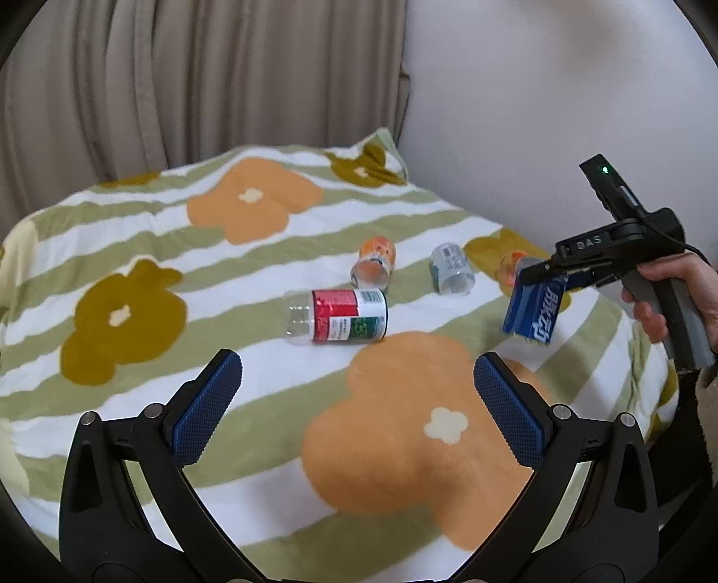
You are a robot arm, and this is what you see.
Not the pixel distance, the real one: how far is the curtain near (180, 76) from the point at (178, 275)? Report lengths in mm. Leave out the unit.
610
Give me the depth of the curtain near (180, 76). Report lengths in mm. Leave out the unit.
496
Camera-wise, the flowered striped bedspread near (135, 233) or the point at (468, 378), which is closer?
point at (468, 378)
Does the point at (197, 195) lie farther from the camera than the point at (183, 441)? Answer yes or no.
Yes
